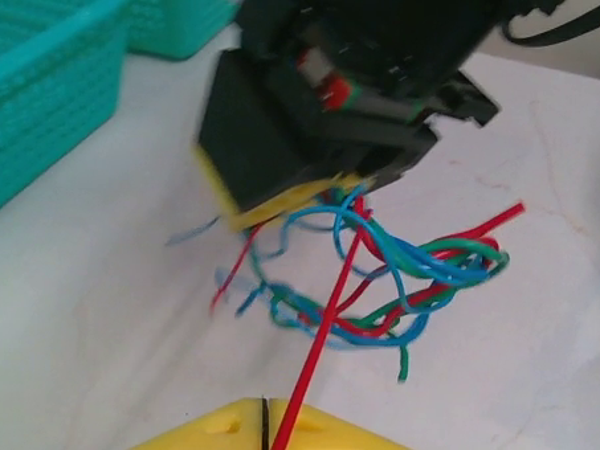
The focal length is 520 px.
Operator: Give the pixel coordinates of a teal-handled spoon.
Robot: I can't answer that: there isn't a teal-handled spoon in the photo.
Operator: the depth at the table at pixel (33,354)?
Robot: That's 25.6cm.
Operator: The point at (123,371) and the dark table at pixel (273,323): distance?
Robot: I don't see a dark table.
